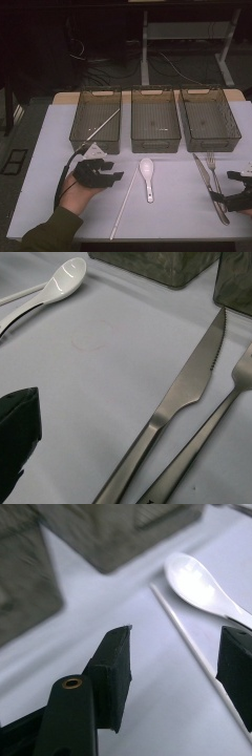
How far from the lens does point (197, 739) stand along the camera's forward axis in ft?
0.455

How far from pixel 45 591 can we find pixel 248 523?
244 mm

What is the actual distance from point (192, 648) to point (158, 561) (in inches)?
3.78

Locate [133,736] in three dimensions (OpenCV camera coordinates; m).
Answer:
(0.005, 0.066, 0.141)

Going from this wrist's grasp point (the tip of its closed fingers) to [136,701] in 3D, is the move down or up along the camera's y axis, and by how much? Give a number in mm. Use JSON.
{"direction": "down", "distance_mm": 41}

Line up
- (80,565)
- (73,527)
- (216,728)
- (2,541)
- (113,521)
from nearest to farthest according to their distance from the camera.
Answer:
(2,541)
(216,728)
(113,521)
(73,527)
(80,565)

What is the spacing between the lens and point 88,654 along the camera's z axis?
0.169 meters

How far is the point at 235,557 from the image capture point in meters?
0.226

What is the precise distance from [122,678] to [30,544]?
94mm

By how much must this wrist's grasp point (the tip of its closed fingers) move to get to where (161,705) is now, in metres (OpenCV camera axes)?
(-0.001, 0.044, 0.040)

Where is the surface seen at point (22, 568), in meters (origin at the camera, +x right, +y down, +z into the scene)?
(-0.058, -0.035, 0.137)

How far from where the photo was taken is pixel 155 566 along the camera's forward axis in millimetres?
215

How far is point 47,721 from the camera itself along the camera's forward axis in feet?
0.189

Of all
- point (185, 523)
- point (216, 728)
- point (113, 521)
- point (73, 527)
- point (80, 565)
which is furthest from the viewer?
point (185, 523)

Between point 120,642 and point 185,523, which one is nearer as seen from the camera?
point 120,642

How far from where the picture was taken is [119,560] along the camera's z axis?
20.3cm

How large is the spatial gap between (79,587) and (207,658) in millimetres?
122

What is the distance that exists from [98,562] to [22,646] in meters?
0.090

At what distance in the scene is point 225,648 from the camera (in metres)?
0.090

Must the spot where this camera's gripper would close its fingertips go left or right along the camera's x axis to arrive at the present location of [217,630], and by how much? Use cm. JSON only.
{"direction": "right", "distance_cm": 5.1}

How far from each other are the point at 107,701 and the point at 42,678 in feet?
0.327

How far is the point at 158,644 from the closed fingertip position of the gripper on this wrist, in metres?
0.063

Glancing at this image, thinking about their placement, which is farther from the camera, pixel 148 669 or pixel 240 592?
pixel 240 592

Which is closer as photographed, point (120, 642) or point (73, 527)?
point (120, 642)

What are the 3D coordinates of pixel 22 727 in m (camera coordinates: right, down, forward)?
(-0.028, 0.027, 0.066)

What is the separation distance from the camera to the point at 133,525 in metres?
0.184

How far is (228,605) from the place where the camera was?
184 millimetres
